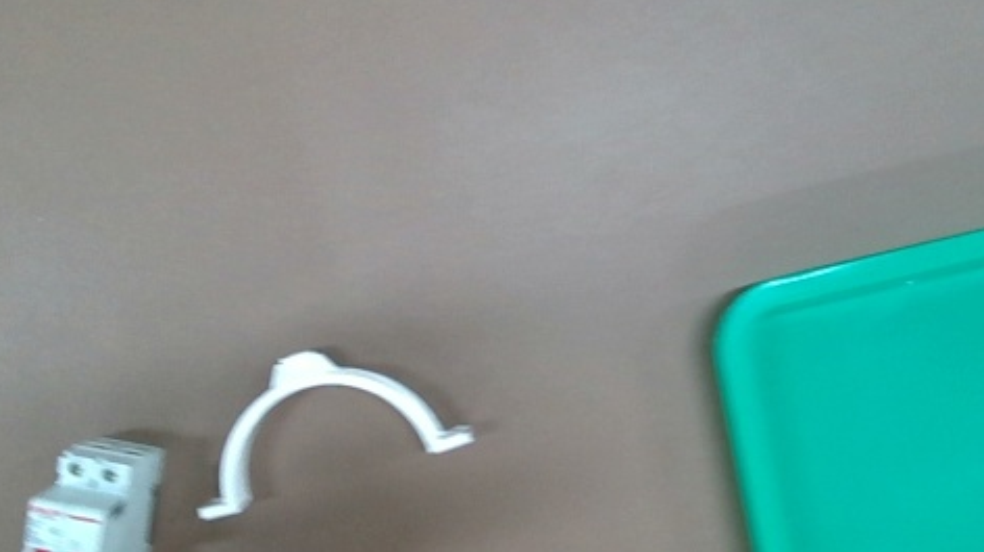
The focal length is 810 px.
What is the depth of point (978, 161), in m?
0.437
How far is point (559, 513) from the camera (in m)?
0.460
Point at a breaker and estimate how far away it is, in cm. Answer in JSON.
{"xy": [90, 525], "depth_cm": 39.1}
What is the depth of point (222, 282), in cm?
43.8
